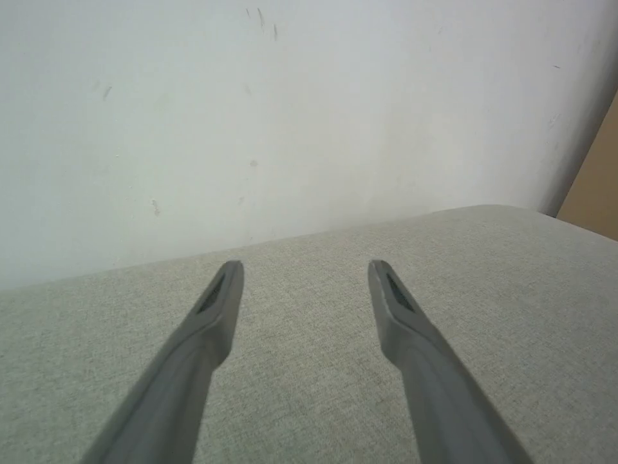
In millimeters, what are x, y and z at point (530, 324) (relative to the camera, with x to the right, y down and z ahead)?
(154, 65, 215)

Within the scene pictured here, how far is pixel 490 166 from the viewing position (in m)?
0.691

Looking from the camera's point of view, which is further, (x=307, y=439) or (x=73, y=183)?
(x=73, y=183)

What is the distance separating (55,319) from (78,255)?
0.579 ft

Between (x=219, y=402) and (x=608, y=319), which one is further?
(x=608, y=319)

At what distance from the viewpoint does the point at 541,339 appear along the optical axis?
20.3cm

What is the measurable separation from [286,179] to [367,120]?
0.152 metres

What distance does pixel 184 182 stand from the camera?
0.373 meters

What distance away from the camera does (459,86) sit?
52.2cm

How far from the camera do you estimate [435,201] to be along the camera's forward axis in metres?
0.648

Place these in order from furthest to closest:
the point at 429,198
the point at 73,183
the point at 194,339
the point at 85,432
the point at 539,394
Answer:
the point at 429,198, the point at 73,183, the point at 539,394, the point at 85,432, the point at 194,339

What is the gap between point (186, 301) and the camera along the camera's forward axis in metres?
0.227

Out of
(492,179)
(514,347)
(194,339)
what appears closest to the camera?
(194,339)

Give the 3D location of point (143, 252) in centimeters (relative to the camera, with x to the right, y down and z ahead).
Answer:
(-20.3, 2.6, 39.0)

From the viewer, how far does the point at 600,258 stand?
31.1cm

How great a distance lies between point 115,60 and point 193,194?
156 mm

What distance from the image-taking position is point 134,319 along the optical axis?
8.24 inches

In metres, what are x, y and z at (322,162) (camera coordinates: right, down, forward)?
(0.019, -0.102, 0.459)

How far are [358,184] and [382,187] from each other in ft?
0.183

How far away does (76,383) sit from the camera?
0.529 ft

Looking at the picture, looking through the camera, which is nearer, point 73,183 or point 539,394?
point 539,394

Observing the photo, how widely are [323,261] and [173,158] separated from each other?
0.207m

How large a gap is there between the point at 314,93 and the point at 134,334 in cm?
33.4
